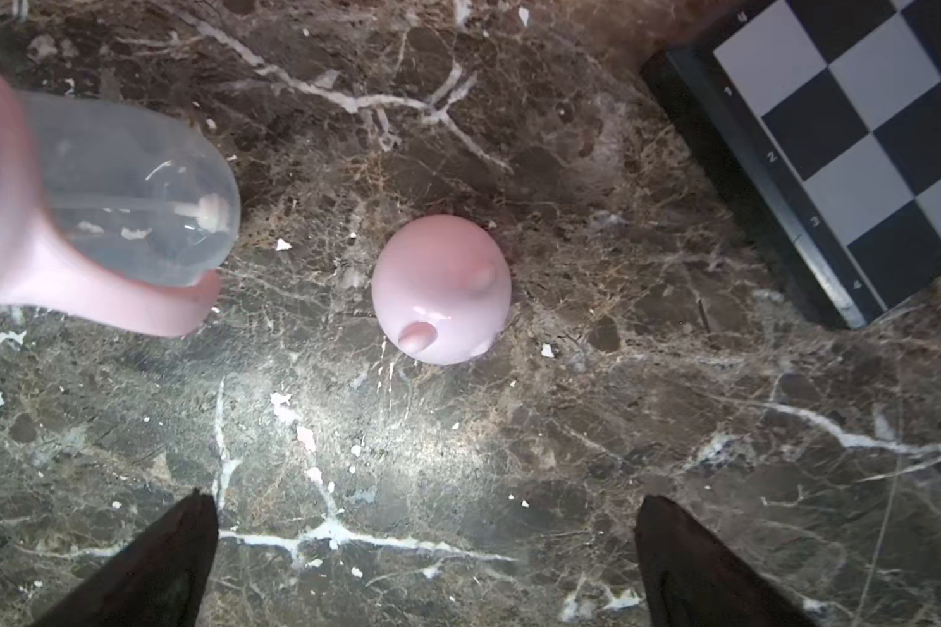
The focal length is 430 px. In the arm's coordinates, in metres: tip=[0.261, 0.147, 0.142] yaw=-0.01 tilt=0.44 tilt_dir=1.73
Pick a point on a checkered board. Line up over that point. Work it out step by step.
Checkered board: at (873, 64)
Where the gripper would land: (444, 367)
Gap right in the image ~ 0.179 m
Gap up in the image ~ 0.131 m
Image right, in the arm's axes = (cos(yaw), sin(yaw)) = (cos(-0.01), sin(-0.01)) = (1.000, -0.010)
Image up, in the arm's axes = (-sin(yaw), cos(yaw)) = (0.010, 1.000)
Move = gap right * image right + gap up * image up = 0.179 * (1.000, -0.010) + 0.131 * (0.010, 1.000) = (0.180, 0.129) m
New position = tip + move = (0.261, 0.147) + (0.180, 0.129) = (0.441, 0.276) m
Length of the move = sqrt(0.180**2 + 0.129**2) = 0.221 m
Lined up before the move (within 0.02 m)? 0.221 >= 0.02, so no
